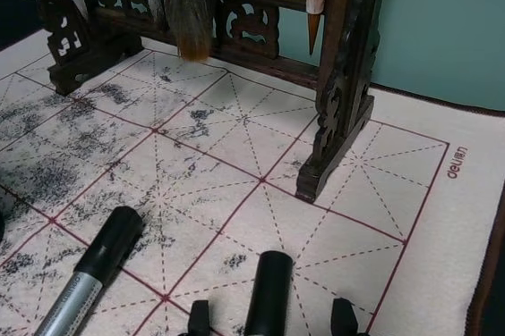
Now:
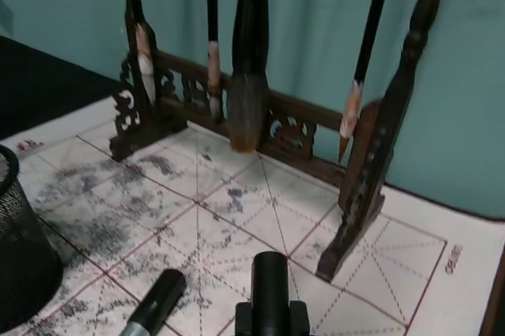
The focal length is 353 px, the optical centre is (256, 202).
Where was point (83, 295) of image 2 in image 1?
[27, 247]
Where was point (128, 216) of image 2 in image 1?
[77, 155]
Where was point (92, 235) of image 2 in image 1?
[36, 180]
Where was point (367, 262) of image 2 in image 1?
[355, 175]
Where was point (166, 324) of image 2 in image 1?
[123, 270]
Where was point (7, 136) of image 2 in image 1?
out of view
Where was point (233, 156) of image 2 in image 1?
[195, 73]
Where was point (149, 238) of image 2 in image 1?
[101, 175]
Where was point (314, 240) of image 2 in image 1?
[293, 157]
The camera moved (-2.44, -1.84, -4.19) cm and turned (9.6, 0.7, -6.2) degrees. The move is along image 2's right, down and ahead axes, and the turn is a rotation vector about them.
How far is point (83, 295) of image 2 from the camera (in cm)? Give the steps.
Same point in image 1: (27, 247)
Lens distortion: small
Without the rotation = (27, 247) rotated by (-9.6, -0.7, 6.2) degrees = (7, 283)
Disparity in x = 7 - 83 = -76 px
Pixels from centre = 7 - 256 = -249 px
Depth = (focal length * move right - pixels from centre * move ahead) / disparity = (353 * (-2.44) - (-249) * (-4.19)) / (-76) = (-861.32 - 1043.31) / (-76) = -1904.63 / (-76) = 25.1 cm
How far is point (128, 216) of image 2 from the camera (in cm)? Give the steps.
Same point in image 1: (77, 155)
Lens distortion: small
Without the rotation = (77, 155) rotated by (-9.6, -0.7, 6.2) degrees = (77, 195)
Disparity in x = 77 - 128 = -51 px
Pixels from centre = 77 - 256 = -179 px
Depth = (focal length * move right - pixels from centre * move ahead) / disparity = (353 * (-2.44) - (-179) * (-4.19)) / (-51) = (-861.32 - 750.01) / (-51) = -1611.33 / (-51) = 31.6 cm
